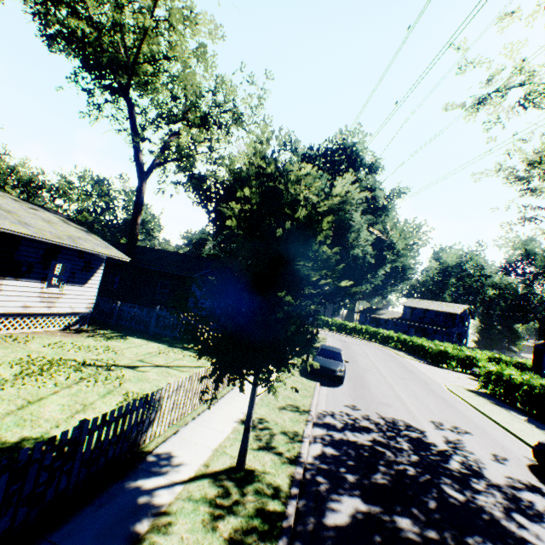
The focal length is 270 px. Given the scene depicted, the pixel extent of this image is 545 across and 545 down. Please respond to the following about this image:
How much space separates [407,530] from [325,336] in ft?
110

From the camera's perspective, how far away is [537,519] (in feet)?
21.4

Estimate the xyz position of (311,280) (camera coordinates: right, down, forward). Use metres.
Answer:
(0.81, 0.17, 5.67)

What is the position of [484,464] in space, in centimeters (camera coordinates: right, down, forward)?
(684, 621, 881)

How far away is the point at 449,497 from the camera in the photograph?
21.8ft

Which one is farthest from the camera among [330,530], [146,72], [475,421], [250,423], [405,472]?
[146,72]

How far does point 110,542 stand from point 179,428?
3.32 m

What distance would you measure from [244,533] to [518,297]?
96.0 meters

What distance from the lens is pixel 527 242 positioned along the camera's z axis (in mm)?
76750

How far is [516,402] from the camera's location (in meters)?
18.1

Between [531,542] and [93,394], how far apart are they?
11304 millimetres

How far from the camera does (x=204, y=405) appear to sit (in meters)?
8.79

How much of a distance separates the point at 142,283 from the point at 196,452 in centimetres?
2005

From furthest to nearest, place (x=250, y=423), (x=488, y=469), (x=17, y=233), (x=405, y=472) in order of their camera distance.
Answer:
(x=17, y=233) → (x=488, y=469) → (x=405, y=472) → (x=250, y=423)

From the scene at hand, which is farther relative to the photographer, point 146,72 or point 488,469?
point 146,72

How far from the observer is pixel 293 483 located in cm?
589

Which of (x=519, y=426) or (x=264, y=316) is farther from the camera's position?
(x=519, y=426)

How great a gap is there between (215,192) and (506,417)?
30.3 meters

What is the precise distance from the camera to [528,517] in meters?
6.50

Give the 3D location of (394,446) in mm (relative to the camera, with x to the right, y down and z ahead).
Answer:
(3952, 5632, 8812)

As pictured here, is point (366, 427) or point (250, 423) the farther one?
point (366, 427)

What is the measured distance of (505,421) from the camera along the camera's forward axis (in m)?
14.0

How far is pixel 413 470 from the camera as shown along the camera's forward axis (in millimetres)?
7582
